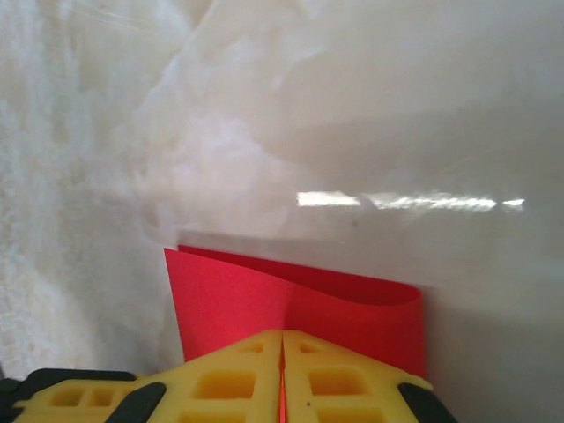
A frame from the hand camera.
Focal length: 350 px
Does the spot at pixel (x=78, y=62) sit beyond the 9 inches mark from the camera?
No
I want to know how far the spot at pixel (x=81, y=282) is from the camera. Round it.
~8 inches
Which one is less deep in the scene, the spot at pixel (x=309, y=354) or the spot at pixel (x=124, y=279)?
The spot at pixel (x=309, y=354)
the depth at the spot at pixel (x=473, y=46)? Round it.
~3 inches
